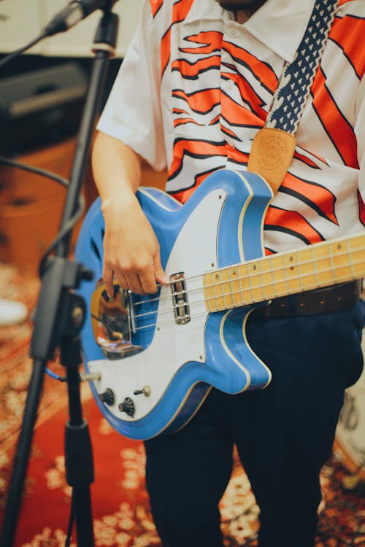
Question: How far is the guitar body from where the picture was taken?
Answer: I'd say 4.3 feet.

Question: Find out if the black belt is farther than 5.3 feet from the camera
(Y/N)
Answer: N

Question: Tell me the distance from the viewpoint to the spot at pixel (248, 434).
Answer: Looks like 4.0 feet.

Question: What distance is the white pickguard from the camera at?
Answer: Close to 4.2 feet.

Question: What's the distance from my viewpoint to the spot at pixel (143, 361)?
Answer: Somewhere near 4.4 feet.

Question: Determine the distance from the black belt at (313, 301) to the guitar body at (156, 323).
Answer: 0.9 feet

